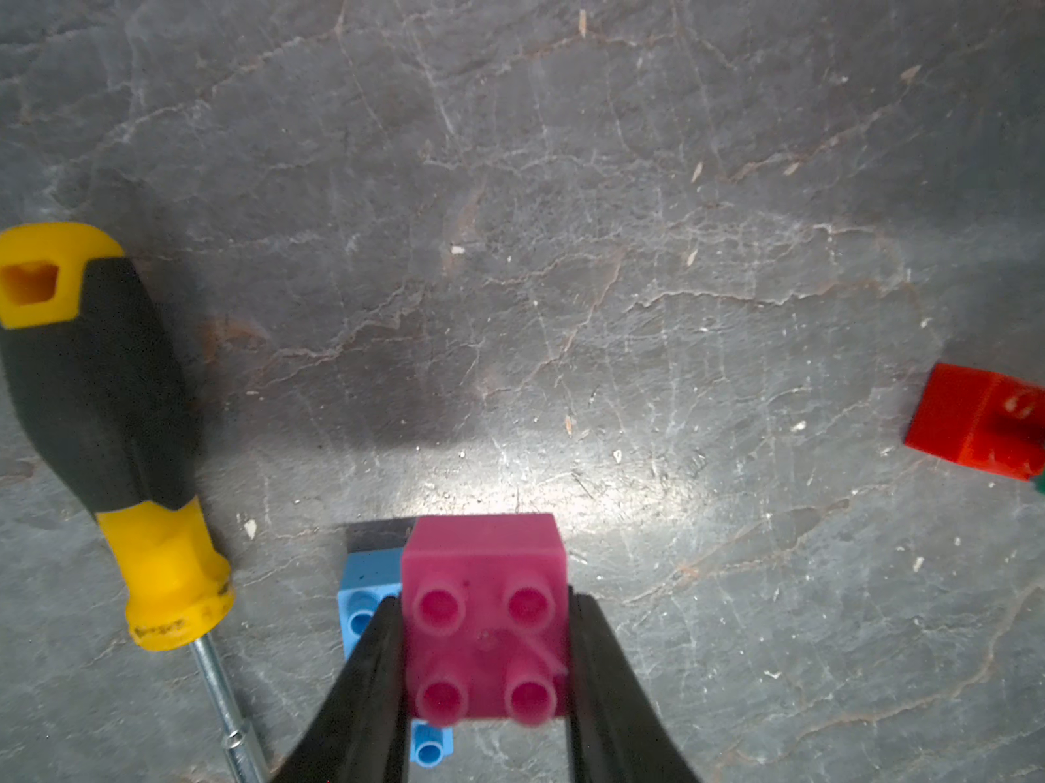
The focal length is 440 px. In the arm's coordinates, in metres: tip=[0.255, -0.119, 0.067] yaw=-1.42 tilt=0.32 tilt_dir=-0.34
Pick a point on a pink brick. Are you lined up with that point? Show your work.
Pink brick: pixel (482, 566)
Spot straight below the gripper: (482, 629)
Gap right in the picture ~ -0.002 m
Gap up in the picture ~ 0.021 m
Picture right, in the arm's axes = (cos(yaw), sin(yaw)) = (cos(-1.42), sin(-1.42)) = (0.150, -0.989)
Picture up, in the arm's axes = (-sin(yaw), cos(yaw)) = (0.989, 0.150)
Move = gap right * picture right + gap up * picture up = -0.002 * (0.150, -0.989) + 0.021 * (0.989, 0.150) = (0.020, 0.005) m
Goal = tip + move = (0.255, -0.119) + (0.020, 0.005) = (0.275, -0.114) m
Length of the move = sqrt(0.020**2 + 0.005**2) = 0.021 m
Lined up (within 0.02 m)? 0.021 >= 0.02, so no
